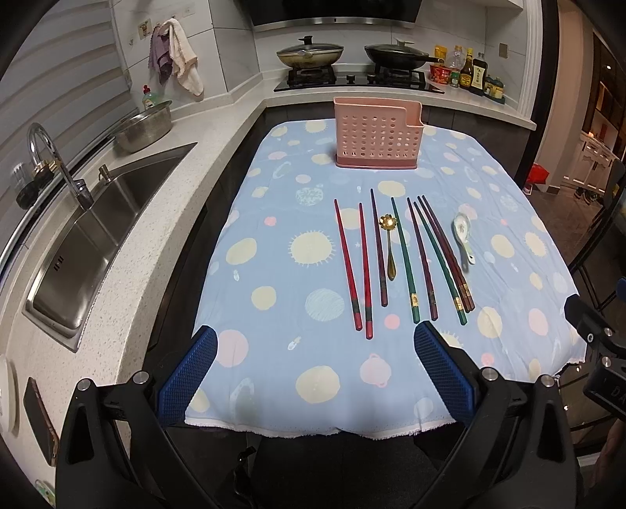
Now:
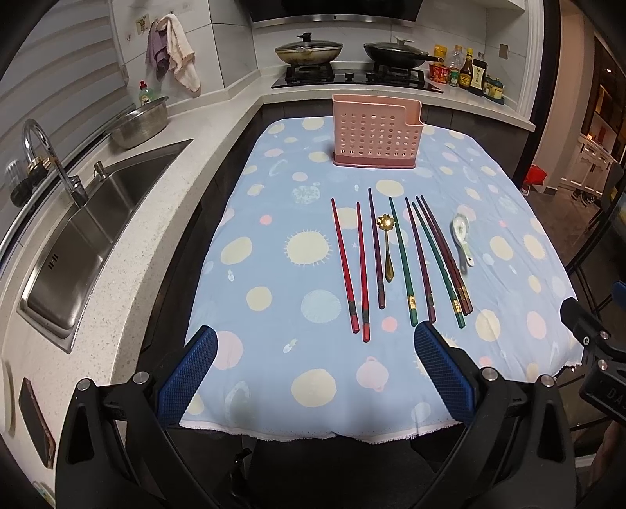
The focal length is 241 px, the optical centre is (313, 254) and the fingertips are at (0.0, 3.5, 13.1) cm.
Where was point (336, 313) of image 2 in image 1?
[339, 311]
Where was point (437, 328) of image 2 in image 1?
[437, 327]
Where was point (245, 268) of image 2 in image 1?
[250, 269]
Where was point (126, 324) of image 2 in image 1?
[133, 323]
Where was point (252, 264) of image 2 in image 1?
[257, 264]
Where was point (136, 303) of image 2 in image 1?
[143, 303]
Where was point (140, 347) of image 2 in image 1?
[146, 345]
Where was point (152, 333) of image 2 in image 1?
[158, 332]
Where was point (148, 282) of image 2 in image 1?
[155, 282]
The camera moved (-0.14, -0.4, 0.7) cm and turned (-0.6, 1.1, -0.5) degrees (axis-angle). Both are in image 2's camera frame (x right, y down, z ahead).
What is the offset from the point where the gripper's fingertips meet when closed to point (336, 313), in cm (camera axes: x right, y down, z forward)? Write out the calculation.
Same point in image 1: (339, 311)
Lens distortion: small
Without the rotation = (339, 311) rotated by (0.6, -1.1, 0.5) degrees = (334, 308)
Disparity in y = 308 - 313 = -5 px, too small to triangulate
Estimated depth ≈ 28.6 cm
Right of the camera = (x - centre x) · depth / focal length = (336 - 313) · 28.6 / 241 = 2.7 cm
Down from the camera = (y - centre y) · depth / focal length = (313 - 254) · 28.6 / 241 = 7.0 cm
Offset = (right, down, depth) - fingertips = (2.7, 7.0, 28.6) - (0.0, 3.5, 13.1) = (2.7, 3.5, 15.5) cm
Between the fingers? no
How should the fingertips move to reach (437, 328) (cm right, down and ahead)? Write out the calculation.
Same point in image 1: (437, 327)
Lens distortion: too large to triangulate
Estimated depth ≈ 26.0 cm
Right of the camera ≈ 15.3 cm
Down from the camera ≈ 9.2 cm
Offset = (right, down, depth) - fingertips = (15.3, 9.2, 26.0) - (0.0, 3.5, 13.1) = (15.3, 5.7, 12.9) cm
Between the fingers? no
